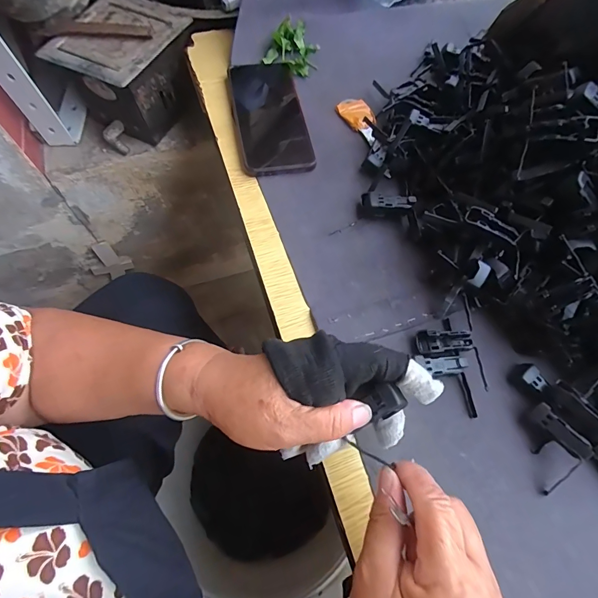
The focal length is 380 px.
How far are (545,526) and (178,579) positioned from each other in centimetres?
26.7

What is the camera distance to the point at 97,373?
28.3 cm

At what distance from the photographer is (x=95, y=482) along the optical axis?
0.262 metres

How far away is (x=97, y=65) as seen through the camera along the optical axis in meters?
0.435

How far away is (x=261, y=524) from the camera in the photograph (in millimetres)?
634

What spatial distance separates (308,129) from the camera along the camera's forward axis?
43.5 cm

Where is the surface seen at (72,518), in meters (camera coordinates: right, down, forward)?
(-0.136, 0.131, 0.235)

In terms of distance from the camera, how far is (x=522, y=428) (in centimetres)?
31.2

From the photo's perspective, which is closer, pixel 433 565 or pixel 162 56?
pixel 433 565

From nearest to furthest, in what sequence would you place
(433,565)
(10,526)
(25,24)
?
1. (433,565)
2. (10,526)
3. (25,24)

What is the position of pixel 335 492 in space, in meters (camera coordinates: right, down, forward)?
(0.027, 0.143, 0.286)

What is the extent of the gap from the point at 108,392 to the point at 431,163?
35.4cm

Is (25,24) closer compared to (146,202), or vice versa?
(25,24)

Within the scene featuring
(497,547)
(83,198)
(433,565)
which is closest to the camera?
(433,565)

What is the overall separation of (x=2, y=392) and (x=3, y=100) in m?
0.382

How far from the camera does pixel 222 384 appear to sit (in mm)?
240

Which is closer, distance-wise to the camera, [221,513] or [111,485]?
[111,485]

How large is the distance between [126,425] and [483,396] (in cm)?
32.8

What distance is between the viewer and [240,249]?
2.693ft

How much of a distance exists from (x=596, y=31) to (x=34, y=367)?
0.548 m

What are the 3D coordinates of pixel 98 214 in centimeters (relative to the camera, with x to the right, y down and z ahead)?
(-31.6, -13.4, 60.3)

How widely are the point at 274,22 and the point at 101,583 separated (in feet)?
1.947

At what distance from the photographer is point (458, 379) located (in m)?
0.327
